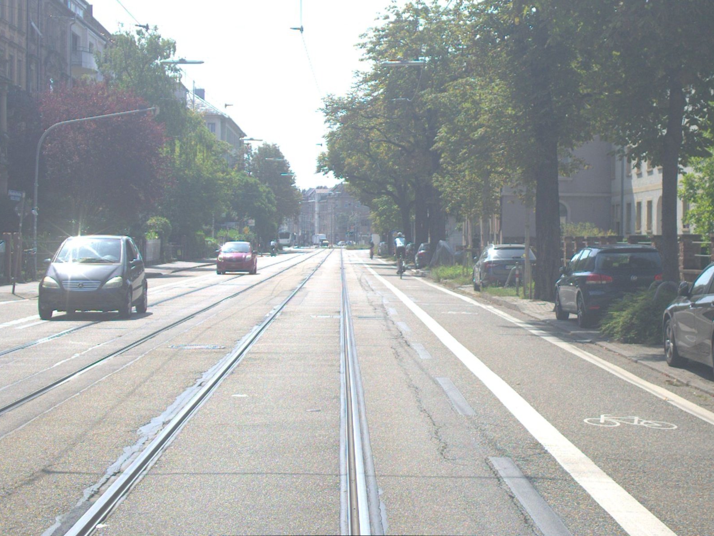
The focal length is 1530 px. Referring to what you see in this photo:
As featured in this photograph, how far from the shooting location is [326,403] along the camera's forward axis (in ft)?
46.8

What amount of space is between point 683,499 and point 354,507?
214 cm

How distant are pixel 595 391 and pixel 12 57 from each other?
5401cm

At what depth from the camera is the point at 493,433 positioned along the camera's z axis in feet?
40.8

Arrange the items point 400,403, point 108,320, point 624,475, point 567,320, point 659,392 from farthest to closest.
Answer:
point 567,320 → point 108,320 → point 659,392 → point 400,403 → point 624,475

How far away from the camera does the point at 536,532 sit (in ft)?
27.4

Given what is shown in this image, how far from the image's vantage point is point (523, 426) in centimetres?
1310

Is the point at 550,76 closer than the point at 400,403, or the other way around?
the point at 400,403

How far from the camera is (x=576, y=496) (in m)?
9.47

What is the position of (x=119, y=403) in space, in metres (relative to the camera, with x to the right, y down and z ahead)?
(-2.19, 1.24, 14.09)

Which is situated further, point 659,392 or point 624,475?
point 659,392

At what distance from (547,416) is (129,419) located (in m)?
3.69

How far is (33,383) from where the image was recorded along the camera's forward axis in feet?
52.0

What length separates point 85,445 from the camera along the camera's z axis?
1125 cm

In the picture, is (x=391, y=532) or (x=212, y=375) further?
(x=212, y=375)

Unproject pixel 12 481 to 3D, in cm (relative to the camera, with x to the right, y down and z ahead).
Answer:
(-214, 132, 949)

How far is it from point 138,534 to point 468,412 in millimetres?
6198

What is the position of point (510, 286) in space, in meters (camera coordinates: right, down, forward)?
(4.20, 0.52, 41.83)

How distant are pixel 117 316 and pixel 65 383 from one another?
13.1 metres

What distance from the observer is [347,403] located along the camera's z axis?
14369 mm

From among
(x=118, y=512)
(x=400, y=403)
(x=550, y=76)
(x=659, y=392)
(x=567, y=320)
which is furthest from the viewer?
(x=550, y=76)

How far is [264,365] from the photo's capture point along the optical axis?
18.4 metres

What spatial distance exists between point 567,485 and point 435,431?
2633 millimetres
